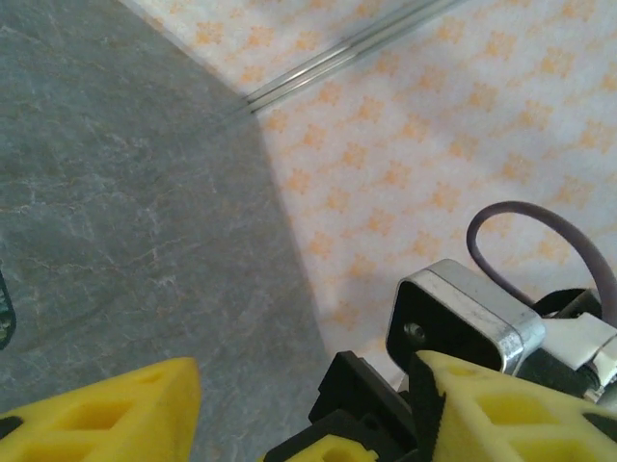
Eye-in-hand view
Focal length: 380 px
1. Roughly how far is pixel 401,276 from pixel 360,108 in the actual scene in m? Round it.
0.34 m
2. Roughly how far is pixel 52,407 from pixel 319,243 in the actual scene in m? Round it.
0.69 m
3. Roughly how far is pixel 323,304 from pixel 354,301 in the actual scene in m? Round it.
0.06 m
4. What depth does the camera see pixel 354,301 at in m? Round it.
0.72 m
5. Compared with pixel 52,407, is pixel 319,243 farther from the camera?
Yep
6. Would you say pixel 449,158 lies more than 0.49 m from where the camera is?
Yep
7. How far does pixel 323,304 lie from the point of view of this shot in m? Round it.
0.73 m
